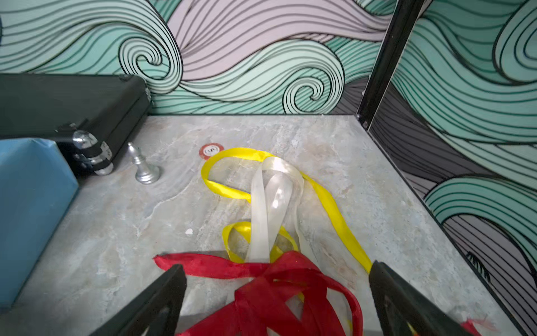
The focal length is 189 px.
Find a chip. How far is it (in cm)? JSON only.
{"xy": [212, 150], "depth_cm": 33.0}
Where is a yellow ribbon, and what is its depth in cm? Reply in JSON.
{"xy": [334, 209], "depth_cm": 25.8}
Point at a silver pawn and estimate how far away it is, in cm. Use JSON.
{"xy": [143, 167], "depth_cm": 25.6}
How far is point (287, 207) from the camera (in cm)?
24.5
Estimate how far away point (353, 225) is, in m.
0.25
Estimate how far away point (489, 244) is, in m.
0.25
